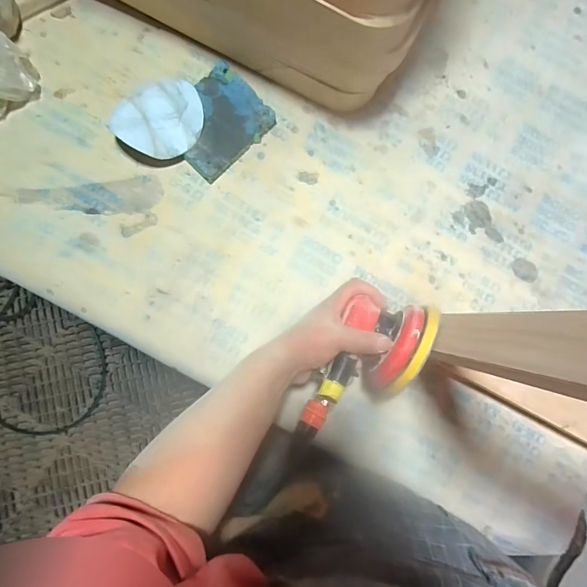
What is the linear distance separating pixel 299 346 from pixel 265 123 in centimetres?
29.9

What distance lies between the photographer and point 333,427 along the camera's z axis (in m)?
0.463

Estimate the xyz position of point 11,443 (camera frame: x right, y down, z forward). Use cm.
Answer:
(-91.6, 48.7, 123.2)

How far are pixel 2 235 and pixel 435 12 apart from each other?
2.107 feet

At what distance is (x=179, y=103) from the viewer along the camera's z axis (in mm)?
471

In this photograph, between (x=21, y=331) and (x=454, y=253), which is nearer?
(x=454, y=253)

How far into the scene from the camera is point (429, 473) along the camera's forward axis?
465 millimetres

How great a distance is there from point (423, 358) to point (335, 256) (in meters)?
0.183

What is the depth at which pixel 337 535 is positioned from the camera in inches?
12.76

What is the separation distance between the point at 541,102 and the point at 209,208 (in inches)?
18.75

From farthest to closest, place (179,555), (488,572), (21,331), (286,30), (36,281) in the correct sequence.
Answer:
(21,331)
(36,281)
(286,30)
(488,572)
(179,555)

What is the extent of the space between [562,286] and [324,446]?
37.5cm

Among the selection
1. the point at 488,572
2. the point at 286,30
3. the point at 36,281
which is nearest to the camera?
the point at 488,572

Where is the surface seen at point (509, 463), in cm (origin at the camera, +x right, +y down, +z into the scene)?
(26.6, 21.0, 46.9)

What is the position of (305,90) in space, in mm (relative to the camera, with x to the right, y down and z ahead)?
(15, -258, 484)

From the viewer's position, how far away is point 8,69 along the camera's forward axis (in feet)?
1.463

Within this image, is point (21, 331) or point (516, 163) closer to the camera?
point (516, 163)

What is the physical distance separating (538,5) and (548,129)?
0.178 m

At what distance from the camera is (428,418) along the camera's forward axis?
1.534 feet

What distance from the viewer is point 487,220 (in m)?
0.505

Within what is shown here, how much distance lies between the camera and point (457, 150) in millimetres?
510

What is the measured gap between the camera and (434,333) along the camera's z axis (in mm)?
365
